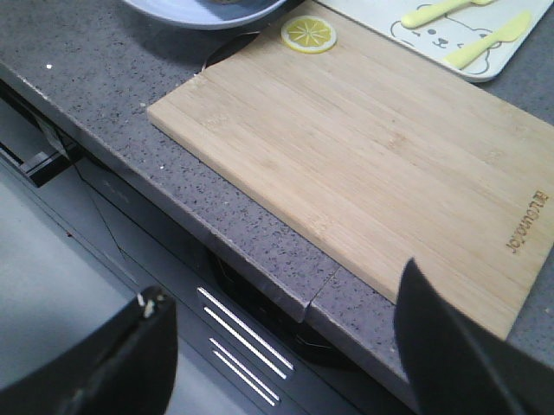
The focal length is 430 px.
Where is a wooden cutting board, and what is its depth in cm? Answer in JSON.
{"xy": [387, 159], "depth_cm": 36.0}
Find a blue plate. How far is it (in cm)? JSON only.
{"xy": [206, 15], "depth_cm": 43.9}
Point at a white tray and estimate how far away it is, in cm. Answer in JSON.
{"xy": [466, 25], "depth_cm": 49.5}
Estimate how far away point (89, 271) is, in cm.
116.5
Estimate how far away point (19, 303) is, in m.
1.105
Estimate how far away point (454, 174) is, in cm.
35.6
